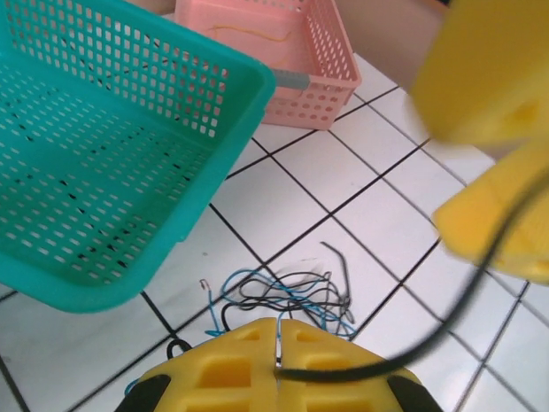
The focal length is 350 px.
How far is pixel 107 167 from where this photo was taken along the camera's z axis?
344 millimetres

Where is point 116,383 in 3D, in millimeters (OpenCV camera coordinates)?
(-113, 127, 247)

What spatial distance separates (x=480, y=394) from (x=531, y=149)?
0.293 meters

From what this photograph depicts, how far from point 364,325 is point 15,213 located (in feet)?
1.052

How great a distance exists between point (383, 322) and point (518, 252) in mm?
253

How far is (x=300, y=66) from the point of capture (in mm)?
522

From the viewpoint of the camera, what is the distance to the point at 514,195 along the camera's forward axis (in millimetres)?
98

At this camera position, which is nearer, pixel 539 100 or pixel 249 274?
pixel 539 100

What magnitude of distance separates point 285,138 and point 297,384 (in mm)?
388

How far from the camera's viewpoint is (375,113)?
1.668 feet

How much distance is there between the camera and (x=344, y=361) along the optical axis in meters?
0.070

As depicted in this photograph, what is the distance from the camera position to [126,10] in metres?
0.328

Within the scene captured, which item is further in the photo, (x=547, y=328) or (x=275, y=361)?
(x=547, y=328)

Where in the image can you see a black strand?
(417,349)

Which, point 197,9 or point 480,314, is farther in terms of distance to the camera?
point 197,9

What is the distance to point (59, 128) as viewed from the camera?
0.358 metres

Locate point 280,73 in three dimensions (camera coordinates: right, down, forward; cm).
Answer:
(0.6, -13.7, 36.3)

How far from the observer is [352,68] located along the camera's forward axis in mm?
410
